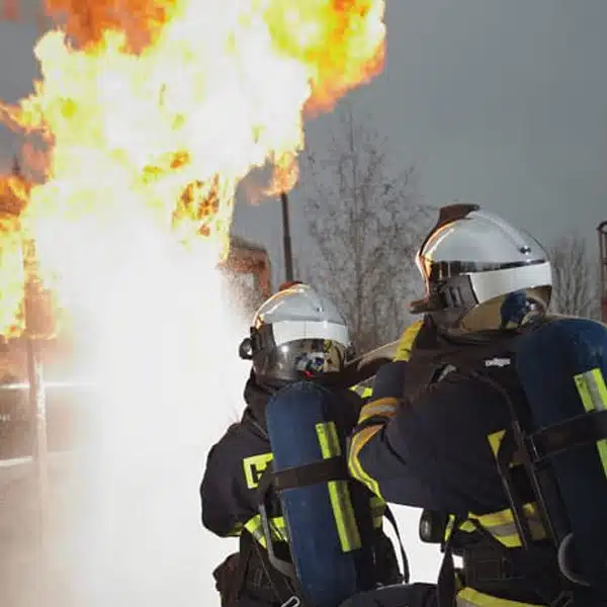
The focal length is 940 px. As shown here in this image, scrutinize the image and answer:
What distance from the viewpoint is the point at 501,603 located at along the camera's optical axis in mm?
2510

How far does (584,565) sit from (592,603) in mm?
142

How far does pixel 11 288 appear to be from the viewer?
8.65m

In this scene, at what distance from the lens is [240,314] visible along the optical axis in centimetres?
974

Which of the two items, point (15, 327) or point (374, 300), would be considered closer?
point (15, 327)

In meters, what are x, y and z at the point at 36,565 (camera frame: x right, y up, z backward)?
(-2.35, -2.31, -8.29)

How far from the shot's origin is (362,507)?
3324 mm

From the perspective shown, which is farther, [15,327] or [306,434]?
[15,327]

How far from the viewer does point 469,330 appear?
2752 mm

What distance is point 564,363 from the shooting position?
2297mm

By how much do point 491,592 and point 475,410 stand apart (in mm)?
513

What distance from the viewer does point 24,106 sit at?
981cm

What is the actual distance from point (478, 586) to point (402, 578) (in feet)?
4.04

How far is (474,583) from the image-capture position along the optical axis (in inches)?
101

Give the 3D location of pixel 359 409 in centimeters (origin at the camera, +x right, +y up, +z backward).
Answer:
(21, -39, -346)

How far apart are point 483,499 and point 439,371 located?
0.38 metres

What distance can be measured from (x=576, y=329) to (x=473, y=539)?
68 cm

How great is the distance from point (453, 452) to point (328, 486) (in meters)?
0.86

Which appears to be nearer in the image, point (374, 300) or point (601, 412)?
point (601, 412)

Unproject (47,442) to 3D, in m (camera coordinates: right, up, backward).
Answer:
(-2.37, -1.28, -8.67)

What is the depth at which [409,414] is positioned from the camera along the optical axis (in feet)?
8.32

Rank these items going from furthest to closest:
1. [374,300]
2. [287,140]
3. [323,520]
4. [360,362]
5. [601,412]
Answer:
[374,300], [287,140], [360,362], [323,520], [601,412]

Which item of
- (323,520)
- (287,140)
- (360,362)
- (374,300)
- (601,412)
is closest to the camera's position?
(601,412)
